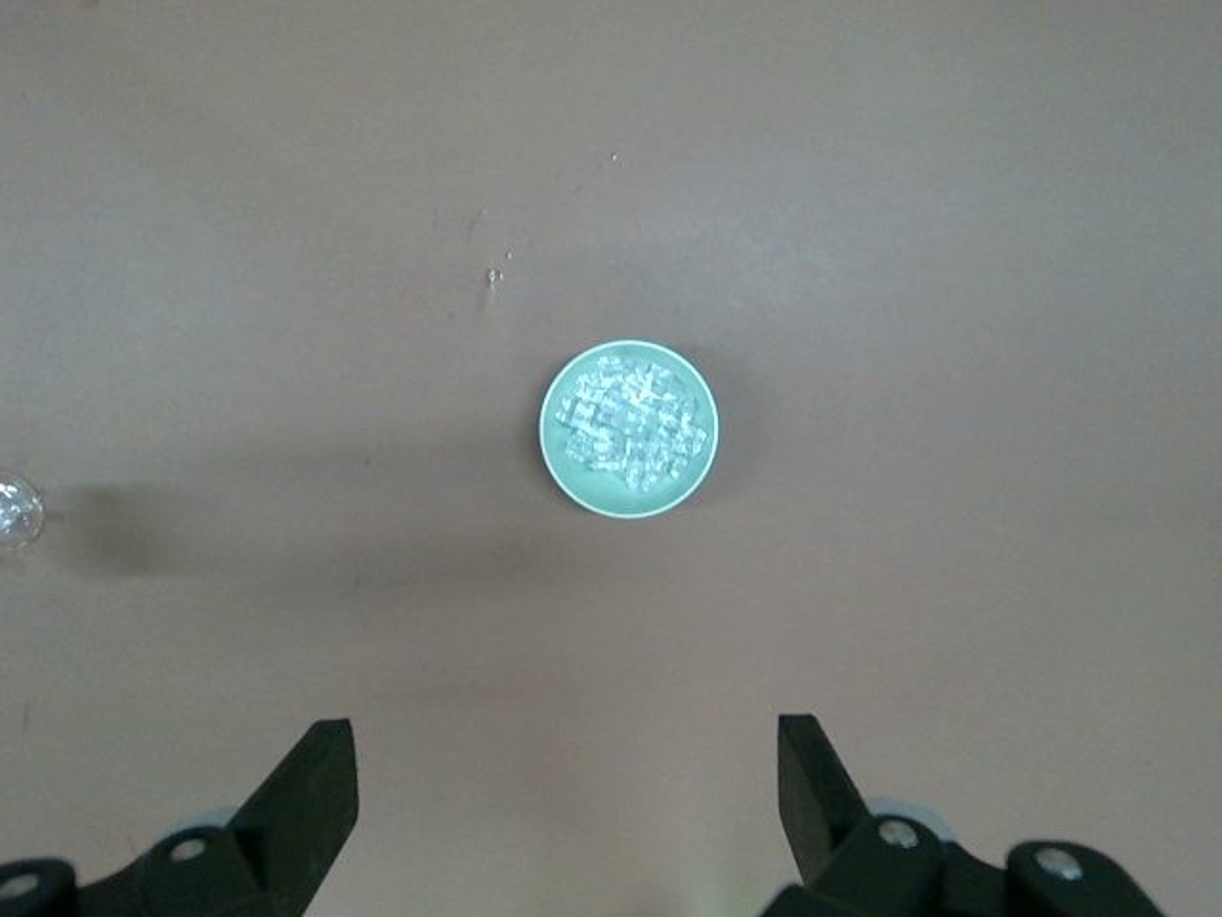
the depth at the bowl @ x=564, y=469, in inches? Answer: Approximately 22.9 in
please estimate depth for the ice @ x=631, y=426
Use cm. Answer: Approximately 58.6 cm
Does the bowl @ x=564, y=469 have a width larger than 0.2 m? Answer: No
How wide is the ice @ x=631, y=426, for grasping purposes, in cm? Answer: Approximately 11.0 cm
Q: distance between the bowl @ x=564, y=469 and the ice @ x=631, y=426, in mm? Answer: Approximately 62 mm
